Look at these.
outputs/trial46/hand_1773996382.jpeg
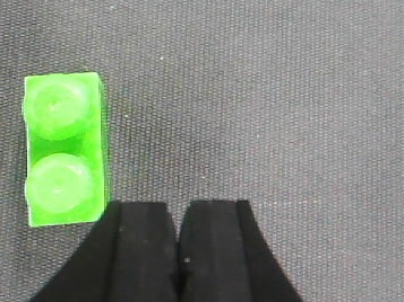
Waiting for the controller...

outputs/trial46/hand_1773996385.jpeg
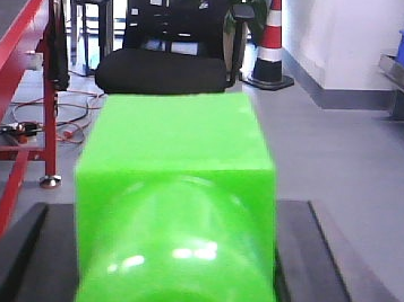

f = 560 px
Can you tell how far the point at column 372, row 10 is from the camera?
about 257.8 centimeters
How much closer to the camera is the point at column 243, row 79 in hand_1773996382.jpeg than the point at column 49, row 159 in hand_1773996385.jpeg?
170.4 centimeters
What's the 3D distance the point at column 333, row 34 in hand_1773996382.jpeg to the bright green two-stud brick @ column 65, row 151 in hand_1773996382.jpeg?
about 14.0 centimeters
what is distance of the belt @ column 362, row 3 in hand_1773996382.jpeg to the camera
about 27.0 centimeters
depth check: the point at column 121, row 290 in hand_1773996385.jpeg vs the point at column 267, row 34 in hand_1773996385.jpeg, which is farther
the point at column 267, row 34 in hand_1773996385.jpeg
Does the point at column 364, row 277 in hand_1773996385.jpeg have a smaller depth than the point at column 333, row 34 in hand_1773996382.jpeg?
yep
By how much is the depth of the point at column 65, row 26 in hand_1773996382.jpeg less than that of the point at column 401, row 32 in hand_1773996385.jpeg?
221.3 centimeters
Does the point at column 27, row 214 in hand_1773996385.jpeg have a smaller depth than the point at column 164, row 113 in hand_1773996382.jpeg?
yep
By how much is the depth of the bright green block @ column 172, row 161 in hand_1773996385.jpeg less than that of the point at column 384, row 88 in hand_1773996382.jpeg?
17.9 centimeters
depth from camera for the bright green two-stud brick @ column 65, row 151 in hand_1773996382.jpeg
about 21.4 centimeters
